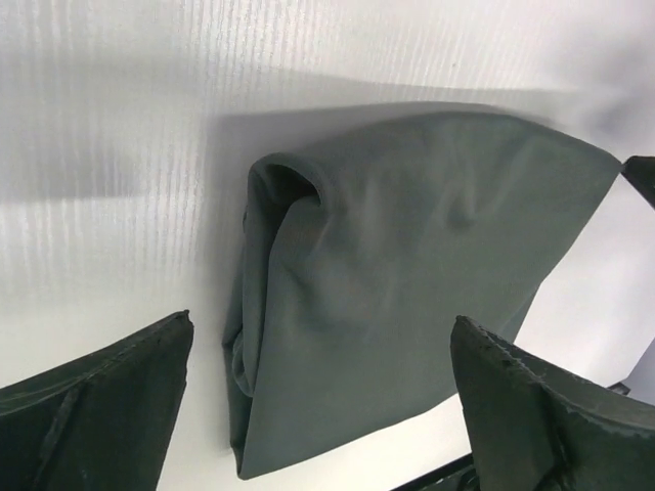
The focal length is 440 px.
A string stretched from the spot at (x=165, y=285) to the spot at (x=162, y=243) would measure 22 millimetres.
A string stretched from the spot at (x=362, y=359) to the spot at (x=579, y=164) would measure 167 millimetres.
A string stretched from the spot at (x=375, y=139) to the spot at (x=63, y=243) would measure 132 millimetres.
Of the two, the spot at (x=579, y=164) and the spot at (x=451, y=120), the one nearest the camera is the spot at (x=451, y=120).
